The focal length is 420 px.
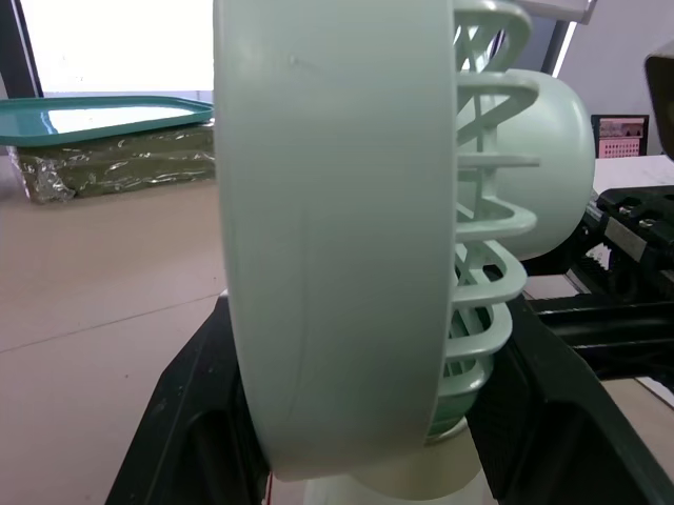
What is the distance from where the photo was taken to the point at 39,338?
0.867 feet

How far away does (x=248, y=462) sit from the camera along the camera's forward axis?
0.066 m

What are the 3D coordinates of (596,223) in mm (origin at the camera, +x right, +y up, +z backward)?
(85, 10, -137)

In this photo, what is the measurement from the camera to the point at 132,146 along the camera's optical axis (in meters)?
0.415

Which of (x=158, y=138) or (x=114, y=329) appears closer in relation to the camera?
(x=114, y=329)

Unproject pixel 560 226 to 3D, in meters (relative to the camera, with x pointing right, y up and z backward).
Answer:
(0.056, 0.006, -0.105)

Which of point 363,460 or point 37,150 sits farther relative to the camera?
point 37,150

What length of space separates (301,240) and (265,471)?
43 millimetres

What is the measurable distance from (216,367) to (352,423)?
0.92 inches

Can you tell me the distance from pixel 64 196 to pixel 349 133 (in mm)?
434

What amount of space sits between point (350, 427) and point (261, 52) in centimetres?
5.5

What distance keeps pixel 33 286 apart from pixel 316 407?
0.333 metres

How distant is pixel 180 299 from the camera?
31.6 centimetres

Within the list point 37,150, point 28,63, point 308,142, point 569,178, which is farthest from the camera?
point 28,63

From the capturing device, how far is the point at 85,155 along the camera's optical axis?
0.393m

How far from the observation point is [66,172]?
1.277 ft

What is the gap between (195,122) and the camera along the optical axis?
1.482ft

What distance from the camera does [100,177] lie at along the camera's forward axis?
1.336 feet

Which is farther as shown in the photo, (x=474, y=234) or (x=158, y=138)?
(x=158, y=138)

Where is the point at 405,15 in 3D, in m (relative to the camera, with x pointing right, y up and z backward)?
(0.009, 0.033, -0.058)

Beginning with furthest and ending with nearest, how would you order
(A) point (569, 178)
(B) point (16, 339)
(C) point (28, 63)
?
(C) point (28, 63)
(B) point (16, 339)
(A) point (569, 178)

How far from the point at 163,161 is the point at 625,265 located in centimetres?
42.8

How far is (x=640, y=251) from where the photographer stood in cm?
11.5
